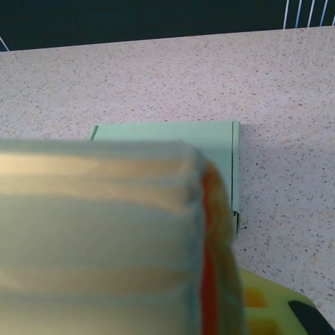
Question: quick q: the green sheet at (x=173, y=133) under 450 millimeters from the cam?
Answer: yes

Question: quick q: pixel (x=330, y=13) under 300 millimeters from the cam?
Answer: no

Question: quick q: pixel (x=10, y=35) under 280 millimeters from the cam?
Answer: no

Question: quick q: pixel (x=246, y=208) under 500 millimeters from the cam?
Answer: yes

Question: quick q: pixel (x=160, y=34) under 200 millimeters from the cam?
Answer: no

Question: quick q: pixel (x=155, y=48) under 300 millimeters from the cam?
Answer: no

